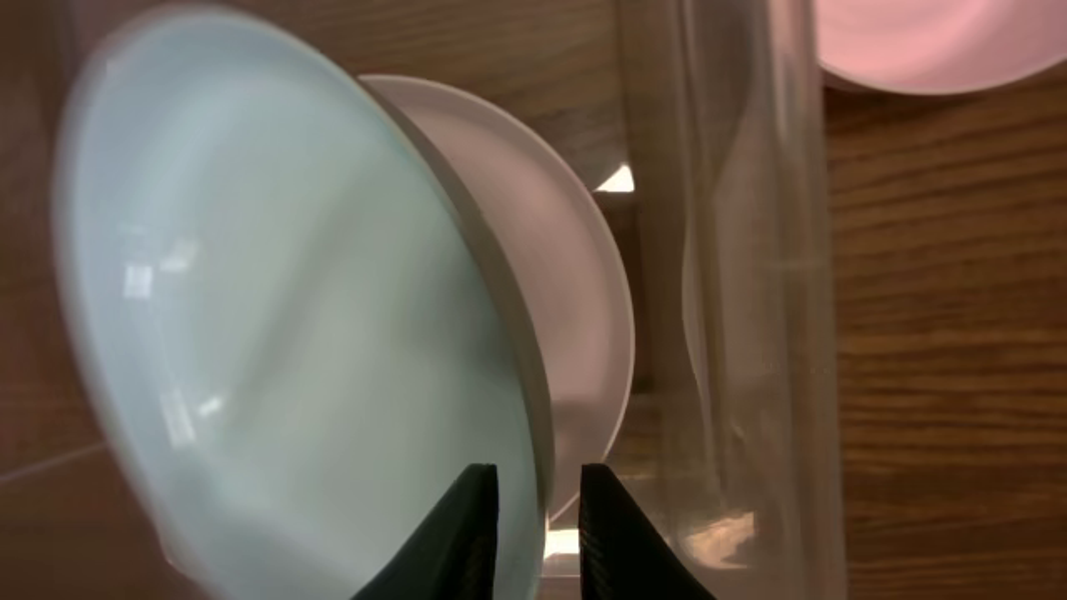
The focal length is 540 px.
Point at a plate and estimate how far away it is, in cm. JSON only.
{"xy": [527, 190], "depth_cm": 19.4}
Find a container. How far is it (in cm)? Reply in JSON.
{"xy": [661, 85], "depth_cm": 20.4}
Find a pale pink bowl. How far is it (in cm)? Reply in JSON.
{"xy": [906, 47], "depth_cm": 19.0}
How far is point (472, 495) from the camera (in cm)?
7.8
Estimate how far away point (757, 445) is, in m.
0.22
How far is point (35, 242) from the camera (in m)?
0.26
